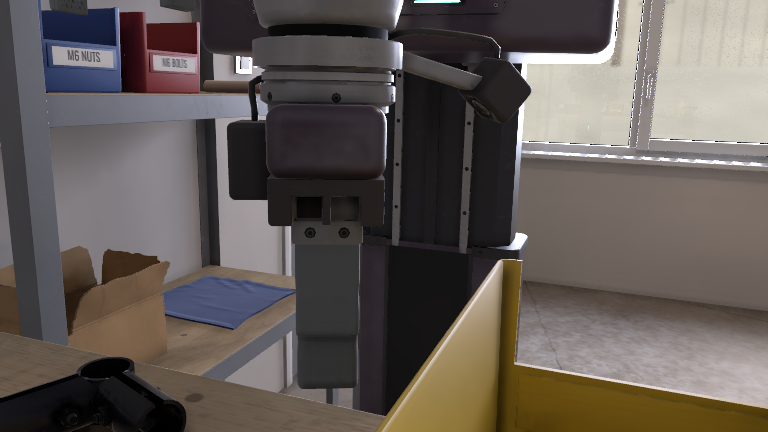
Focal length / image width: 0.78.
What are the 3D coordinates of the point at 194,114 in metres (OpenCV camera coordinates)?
(-0.317, -0.170, 1.005)

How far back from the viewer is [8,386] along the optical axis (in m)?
0.422

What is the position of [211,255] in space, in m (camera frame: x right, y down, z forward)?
(-0.506, 0.116, 1.762)

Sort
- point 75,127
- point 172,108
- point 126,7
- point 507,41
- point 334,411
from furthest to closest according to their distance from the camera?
point 126,7 > point 75,127 > point 172,108 > point 507,41 > point 334,411

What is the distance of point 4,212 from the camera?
115.2 cm

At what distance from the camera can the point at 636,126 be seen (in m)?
3.361

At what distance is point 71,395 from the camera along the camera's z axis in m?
0.358

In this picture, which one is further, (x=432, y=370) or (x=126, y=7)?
(x=126, y=7)

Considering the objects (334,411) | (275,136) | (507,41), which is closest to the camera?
(275,136)

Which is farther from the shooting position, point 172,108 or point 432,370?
point 172,108

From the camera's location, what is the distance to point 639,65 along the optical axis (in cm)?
329.9

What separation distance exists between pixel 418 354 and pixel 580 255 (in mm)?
2859

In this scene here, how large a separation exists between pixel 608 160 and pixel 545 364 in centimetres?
133.9

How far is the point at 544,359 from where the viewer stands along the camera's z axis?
8.436ft

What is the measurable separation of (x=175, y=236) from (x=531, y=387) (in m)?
1.454

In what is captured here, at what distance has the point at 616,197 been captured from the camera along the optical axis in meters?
3.386

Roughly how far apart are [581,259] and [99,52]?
10.222ft

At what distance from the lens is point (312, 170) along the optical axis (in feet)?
0.806

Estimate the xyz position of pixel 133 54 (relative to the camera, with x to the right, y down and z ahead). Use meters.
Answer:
(-0.400, -0.258, 0.958)

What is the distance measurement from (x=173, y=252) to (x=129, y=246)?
16.4 centimetres

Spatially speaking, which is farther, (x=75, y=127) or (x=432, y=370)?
(x=75, y=127)

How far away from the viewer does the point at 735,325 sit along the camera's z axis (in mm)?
3006

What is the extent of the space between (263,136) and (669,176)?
11.178 feet
